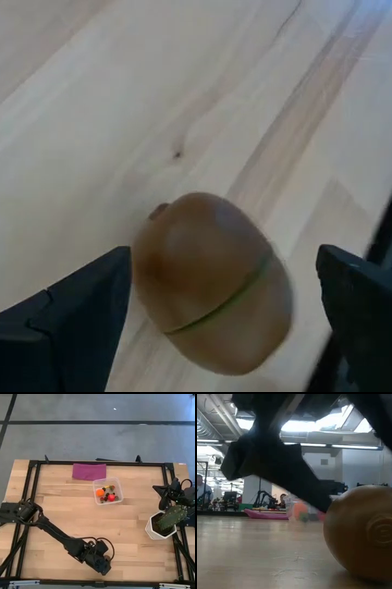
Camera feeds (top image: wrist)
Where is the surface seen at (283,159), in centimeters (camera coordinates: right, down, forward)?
(4.6, -1.9, 18.6)

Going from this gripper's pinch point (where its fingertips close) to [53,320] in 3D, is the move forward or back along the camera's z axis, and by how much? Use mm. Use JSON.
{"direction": "back", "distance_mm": 51}

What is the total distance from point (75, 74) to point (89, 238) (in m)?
0.066

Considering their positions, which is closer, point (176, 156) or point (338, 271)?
point (338, 271)

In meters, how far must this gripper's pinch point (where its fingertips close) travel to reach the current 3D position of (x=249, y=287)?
0.015

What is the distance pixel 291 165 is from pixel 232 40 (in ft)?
0.231

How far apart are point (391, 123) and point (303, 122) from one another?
76 millimetres

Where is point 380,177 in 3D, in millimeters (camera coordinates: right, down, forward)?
(113, -12, 220)

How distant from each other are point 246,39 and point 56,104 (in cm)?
10.4

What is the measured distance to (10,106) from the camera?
129 millimetres

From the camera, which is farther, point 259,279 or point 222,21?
point 222,21

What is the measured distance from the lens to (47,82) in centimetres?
13.6

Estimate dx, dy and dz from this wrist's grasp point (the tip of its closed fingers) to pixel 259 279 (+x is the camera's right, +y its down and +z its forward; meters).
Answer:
(0.015, 0.007, 0.006)

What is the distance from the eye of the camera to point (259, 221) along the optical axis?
175 millimetres

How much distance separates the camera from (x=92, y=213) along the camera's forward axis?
138mm

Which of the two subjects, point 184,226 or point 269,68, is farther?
point 269,68

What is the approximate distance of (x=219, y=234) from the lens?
0.116 m

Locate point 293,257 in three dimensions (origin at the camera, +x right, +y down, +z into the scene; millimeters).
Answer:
(50, 32, 182)

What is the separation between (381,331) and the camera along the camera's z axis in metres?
0.072

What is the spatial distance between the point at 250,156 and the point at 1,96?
4.42 inches

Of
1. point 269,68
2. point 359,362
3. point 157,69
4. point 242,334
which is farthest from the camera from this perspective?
point 269,68

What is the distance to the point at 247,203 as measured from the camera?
0.568 ft

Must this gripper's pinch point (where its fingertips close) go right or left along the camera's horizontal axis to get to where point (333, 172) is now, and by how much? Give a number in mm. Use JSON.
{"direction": "right", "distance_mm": 72}

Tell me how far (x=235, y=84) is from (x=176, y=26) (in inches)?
1.56

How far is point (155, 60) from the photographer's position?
15.9 cm

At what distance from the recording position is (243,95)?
0.586 ft

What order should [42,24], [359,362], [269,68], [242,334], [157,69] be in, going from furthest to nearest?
[269,68] > [157,69] > [42,24] > [242,334] > [359,362]
